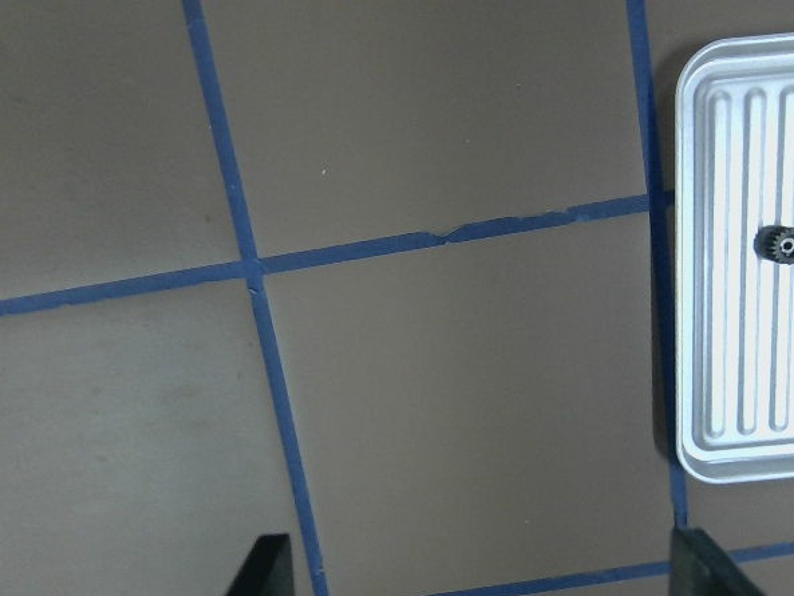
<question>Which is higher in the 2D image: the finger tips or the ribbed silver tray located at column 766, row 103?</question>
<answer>the ribbed silver tray located at column 766, row 103</answer>
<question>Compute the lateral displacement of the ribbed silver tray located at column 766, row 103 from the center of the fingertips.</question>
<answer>0.176 metres right</answer>
